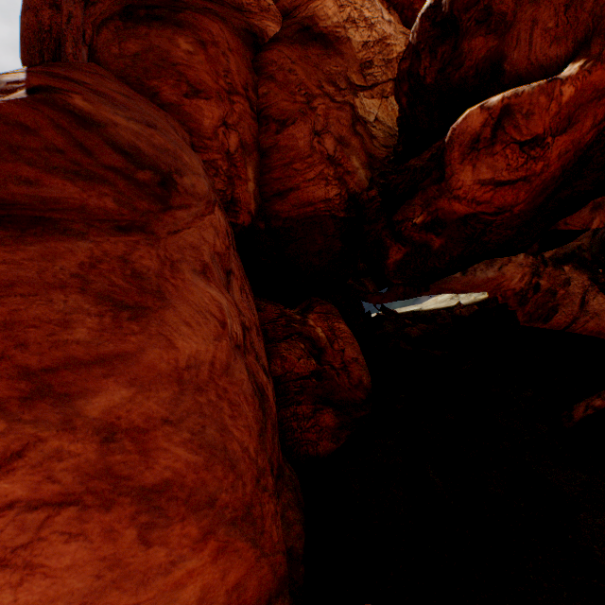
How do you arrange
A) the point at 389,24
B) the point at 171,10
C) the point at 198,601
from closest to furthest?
the point at 198,601
the point at 171,10
the point at 389,24

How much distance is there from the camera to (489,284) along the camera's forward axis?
48.3 feet

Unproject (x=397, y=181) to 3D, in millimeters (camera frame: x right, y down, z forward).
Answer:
(4225, -5360, 13453)

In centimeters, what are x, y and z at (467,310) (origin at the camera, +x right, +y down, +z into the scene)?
(1425, 69, 2612)

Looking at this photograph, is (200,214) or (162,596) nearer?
(162,596)

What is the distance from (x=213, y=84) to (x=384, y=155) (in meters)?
9.89

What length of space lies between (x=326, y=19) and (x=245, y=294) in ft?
50.8

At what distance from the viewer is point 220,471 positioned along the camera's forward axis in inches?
264

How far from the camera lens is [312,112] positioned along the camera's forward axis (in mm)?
15695

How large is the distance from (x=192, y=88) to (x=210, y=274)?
9.62 metres

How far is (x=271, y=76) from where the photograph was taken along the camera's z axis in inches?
603

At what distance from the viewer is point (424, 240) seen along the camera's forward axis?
12.6 meters

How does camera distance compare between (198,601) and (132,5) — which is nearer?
(198,601)

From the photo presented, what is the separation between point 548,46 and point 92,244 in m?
13.6

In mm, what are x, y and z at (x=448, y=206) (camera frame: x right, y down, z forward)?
(5288, -3474, 10953)

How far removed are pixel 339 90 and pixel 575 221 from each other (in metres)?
13.4

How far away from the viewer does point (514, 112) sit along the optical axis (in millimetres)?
8891

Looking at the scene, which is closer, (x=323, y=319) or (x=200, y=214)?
(x=200, y=214)

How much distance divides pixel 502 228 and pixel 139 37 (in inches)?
680

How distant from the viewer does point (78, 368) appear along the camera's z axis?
19.7 ft

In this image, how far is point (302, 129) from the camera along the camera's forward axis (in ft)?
51.2

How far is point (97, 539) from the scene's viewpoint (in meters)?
5.38

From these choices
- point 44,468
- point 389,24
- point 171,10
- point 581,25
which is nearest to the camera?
point 44,468
